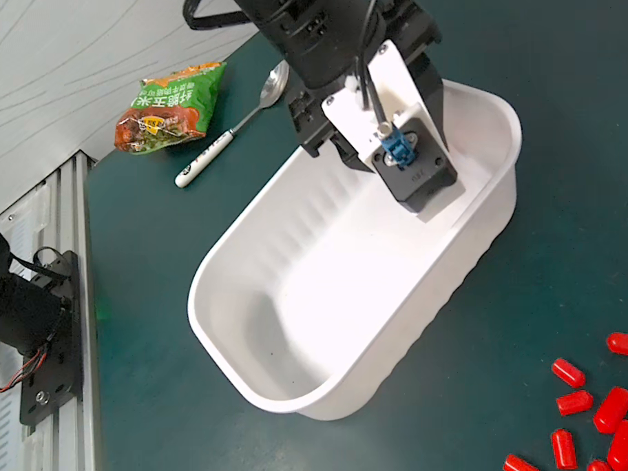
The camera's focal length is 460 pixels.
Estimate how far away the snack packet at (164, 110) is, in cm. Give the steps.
Physical span ≈ 12.6 cm
Edges: (116, 124), (216, 96)
Span in pixels = sqrt((216 - 116)^2 + (124 - 96)^2) = 104 px
Depth = focal length * physical span / span in pixels = 460 * 12.6 / 104 = 55.7 cm
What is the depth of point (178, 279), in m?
0.480
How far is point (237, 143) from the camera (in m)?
0.553
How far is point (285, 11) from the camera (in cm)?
24.2
